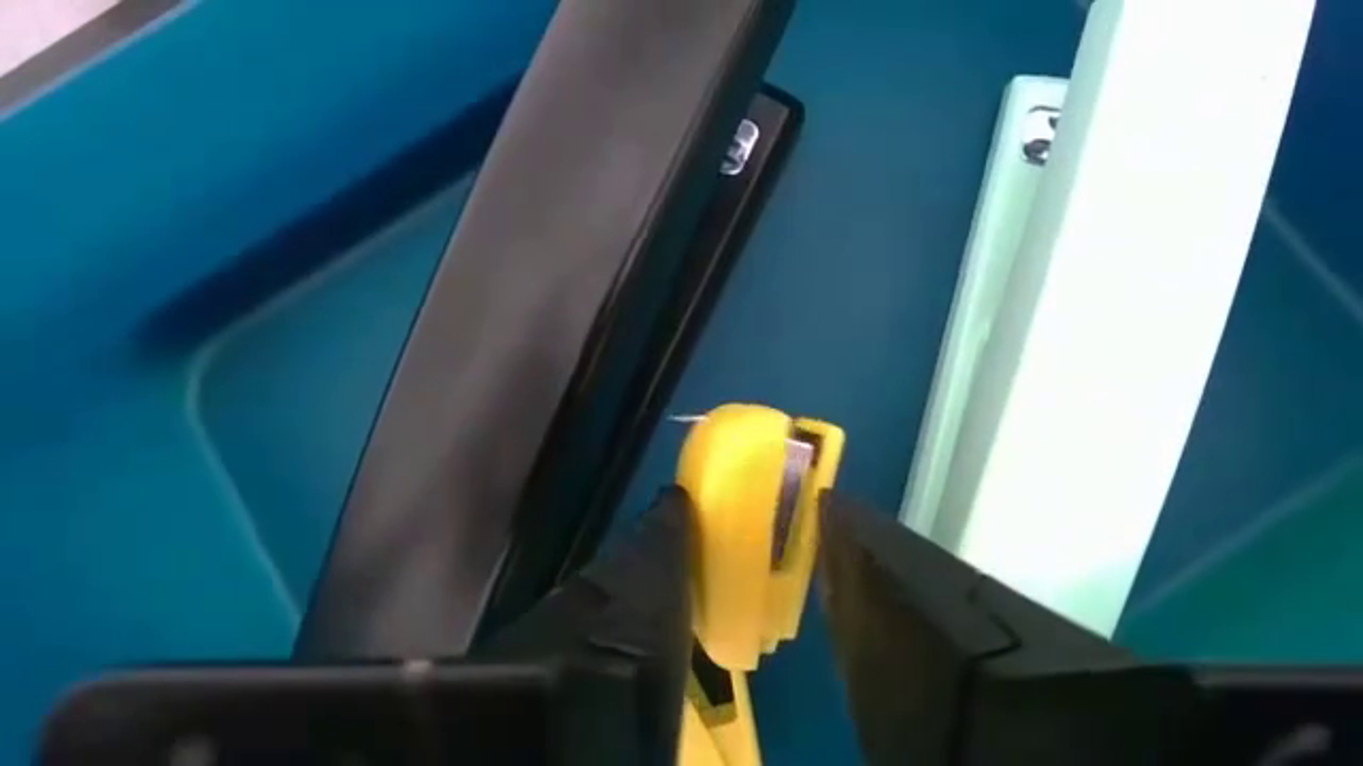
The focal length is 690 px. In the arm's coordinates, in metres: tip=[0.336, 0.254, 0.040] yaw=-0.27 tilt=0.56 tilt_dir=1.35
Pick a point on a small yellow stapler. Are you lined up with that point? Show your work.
Small yellow stapler: pixel (744, 522)
Spot straight below the gripper: (750, 511)
Error right in the picture ≈ -0.002 m
Error up in the picture ≈ -0.001 m
Picture right, in the arm's axes = (cos(yaw), sin(yaw)) = (cos(-0.27), sin(-0.27)) = (0.964, -0.267)
Picture up, in the arm's axes = (-sin(yaw), cos(yaw)) = (0.267, 0.964)
Move = error right × picture right + error up × picture up = -0.002 × (0.964, -0.267) + (-0.001) × (0.267, 0.964) = (-0.002, 0.000) m
Goal = tip + move = (0.336, 0.254) + (-0.002, 0.000) = (0.334, 0.254) m
Distance to move = √((-0.002)² + 0.000²) = 0.002 m
Lined up (within 0.02 m)? 0.002 < 0.02, so yes
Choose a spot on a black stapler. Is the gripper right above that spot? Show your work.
Black stapler: pixel (576, 320)
Spot straight below the gripper: (750, 511)
Error right in the picture ≈ -0.025 m
Error up in the picture ≈ 0.027 m
Picture right, in the arm's axes = (cos(yaw), sin(yaw)) = (cos(-0.27), sin(-0.27)) = (0.964, -0.267)
Picture up, in the arm's axes = (-sin(yaw), cos(yaw)) = (0.267, 0.964)
Move = error right × picture right + error up × picture up = -0.025 × (0.964, -0.267) + 0.027 × (0.267, 0.964) = (-0.017, 0.033) m
Goal = tip + move = (0.336, 0.254) + (-0.017, 0.033) = (0.319, 0.287) m
Distance to move = √((-0.017)² + 0.033²) = 0.037 m
Lined up (within 0.02 m)? 0.037 ≥ 0.02, so no
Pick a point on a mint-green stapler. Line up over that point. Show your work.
Mint-green stapler: pixel (1108, 320)
Spot straight below the gripper: (750, 511)
Error right in the picture ≈ 0.055 m
Error up in the picture ≈ 0.028 m
Picture right, in the arm's axes = (cos(yaw), sin(yaw)) = (cos(-0.27), sin(-0.27)) = (0.964, -0.267)
Picture up, in the arm's axes = (-sin(yaw), cos(yaw)) = (0.267, 0.964)
Move = error right × picture right + error up × picture up = 0.055 × (0.964, -0.267) + 0.028 × (0.267, 0.964) = (0.060, 0.012) m
Goal = tip + move = (0.336, 0.254) + (0.060, 0.012) = (0.396, 0.266) m
Distance to move = √(0.060² + 0.012²) = 0.061 m
Already lined up (within 0.02 m)? 0.061 ≥ 0.02, so no
